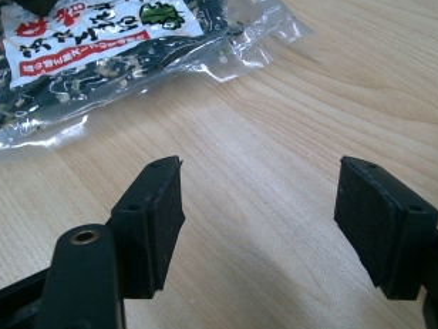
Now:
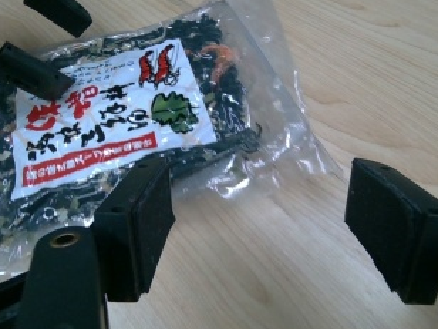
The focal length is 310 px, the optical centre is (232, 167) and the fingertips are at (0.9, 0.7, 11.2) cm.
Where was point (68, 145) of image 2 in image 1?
[63, 44]
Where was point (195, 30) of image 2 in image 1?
out of view
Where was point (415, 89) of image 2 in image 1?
[394, 40]
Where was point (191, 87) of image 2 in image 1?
out of view
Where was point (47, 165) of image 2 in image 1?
[44, 60]
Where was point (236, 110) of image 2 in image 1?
[219, 13]
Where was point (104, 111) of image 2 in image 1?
[94, 18]
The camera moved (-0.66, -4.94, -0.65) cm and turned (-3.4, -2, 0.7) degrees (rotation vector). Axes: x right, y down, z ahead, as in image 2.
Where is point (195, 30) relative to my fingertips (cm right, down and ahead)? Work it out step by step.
Same point in image 1: out of view, so can't triangulate
Depth ≈ 23.3 cm
Right of the camera = (x - centre x) · depth / focal length = (195 - 232) · 23.3 / 310 = -2.8 cm
Down from the camera = (y - centre y) · depth / focal length = (30 - 167) · 23.3 / 310 = -10.3 cm
From the fingertips = (right, down, depth) - fingertips = (-2.8, -10.3, 23.3) - (0.9, 0.7, 11.2) = (-3.7, -11.0, 12.1) cm
Between the fingers? no
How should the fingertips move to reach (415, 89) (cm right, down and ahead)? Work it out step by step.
Same point in image 1: (394, 40)
Lens distortion: small
Corrected for the turn = (394, 40) rotated by (3.4, 2, -0.7) degrees = (411, 13)
Parallax in y = 13 - 89 = -76 px
Pixels from centre = 13 - 167 = -154 px
Depth = (focal length · move down - pixels from centre · move ahead) / parallax = (310 · (-4.94) - (-154) · (-0.65)) / (-76) = (-1531.4 - 100.1) / (-76) = -1631.5 / (-76) = 21.5 cm
Right of the camera ≈ 12.9 cm
Down from the camera ≈ -5.5 cm
From the fingertips = (right, down, depth) - fingertips = (12.9, -5.5, 21.5) - (0.9, 0.7, 11.2) = (12.0, -6.2, 10.3) cm
Between the fingers? no
